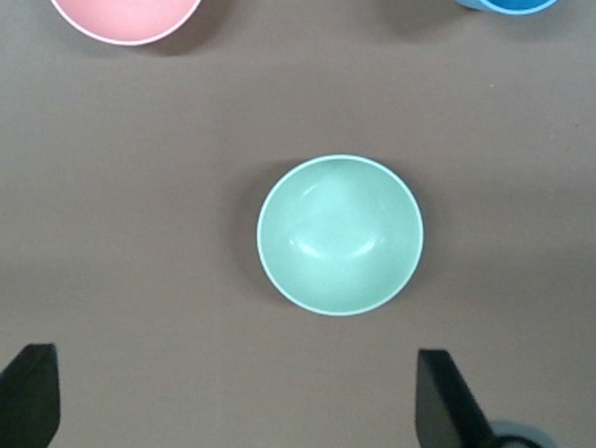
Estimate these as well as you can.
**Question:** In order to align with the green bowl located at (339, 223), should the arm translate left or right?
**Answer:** right

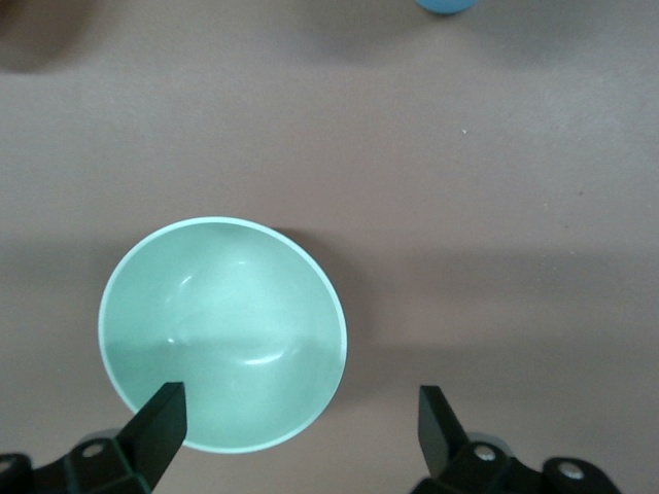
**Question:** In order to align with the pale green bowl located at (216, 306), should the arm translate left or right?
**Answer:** left

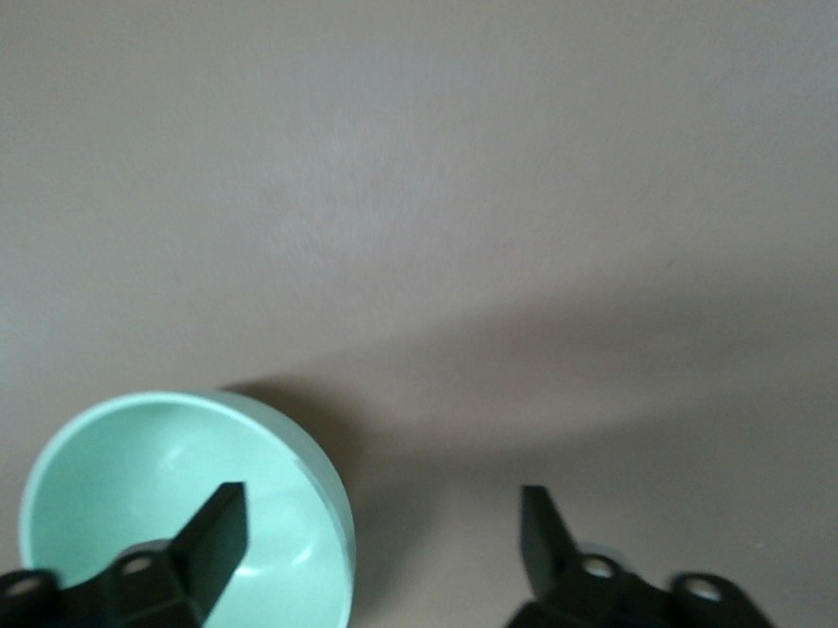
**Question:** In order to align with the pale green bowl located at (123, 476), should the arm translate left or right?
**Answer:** left

